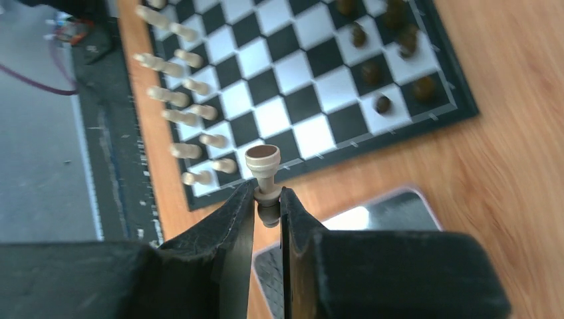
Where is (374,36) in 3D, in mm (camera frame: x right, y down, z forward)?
(89, -113, 266)

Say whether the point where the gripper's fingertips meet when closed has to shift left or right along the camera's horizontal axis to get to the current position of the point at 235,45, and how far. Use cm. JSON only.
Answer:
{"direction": "left", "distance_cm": 4.4}

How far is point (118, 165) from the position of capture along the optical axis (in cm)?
43.3

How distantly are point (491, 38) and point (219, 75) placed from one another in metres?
0.270

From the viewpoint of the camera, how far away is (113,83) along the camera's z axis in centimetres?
44.1

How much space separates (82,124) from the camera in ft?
1.528

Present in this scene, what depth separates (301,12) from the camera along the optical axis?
0.295m

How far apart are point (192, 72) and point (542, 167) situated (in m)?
0.362

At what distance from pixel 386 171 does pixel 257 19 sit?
214mm

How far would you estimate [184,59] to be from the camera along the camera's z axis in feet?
1.128

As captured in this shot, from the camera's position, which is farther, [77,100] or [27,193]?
[27,193]

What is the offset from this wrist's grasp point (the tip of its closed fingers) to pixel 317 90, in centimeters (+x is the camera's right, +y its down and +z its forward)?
(4.4, -8.5, 13.7)

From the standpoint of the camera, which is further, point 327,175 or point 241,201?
point 327,175

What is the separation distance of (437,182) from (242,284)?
23.0 centimetres

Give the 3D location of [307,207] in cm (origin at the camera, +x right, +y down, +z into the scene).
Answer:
(3.1, 5.4, 31.0)

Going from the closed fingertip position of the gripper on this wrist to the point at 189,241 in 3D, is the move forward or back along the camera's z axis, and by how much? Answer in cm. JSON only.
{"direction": "back", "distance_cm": 7.3}

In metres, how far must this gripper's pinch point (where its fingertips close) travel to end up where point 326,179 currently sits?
0.163

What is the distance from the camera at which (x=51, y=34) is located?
0.510 metres

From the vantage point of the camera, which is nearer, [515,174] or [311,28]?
[515,174]

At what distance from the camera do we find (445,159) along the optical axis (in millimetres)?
258

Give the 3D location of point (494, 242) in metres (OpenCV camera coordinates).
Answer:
(0.184, 0.073, 0.242)

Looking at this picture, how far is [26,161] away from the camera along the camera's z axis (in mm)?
530

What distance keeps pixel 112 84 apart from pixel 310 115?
33.8cm

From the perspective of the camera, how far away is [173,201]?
1.270ft

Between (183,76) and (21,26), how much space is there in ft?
1.475

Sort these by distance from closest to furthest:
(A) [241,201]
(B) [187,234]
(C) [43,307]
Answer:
1. (C) [43,307]
2. (B) [187,234]
3. (A) [241,201]

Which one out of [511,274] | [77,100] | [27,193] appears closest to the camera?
[511,274]
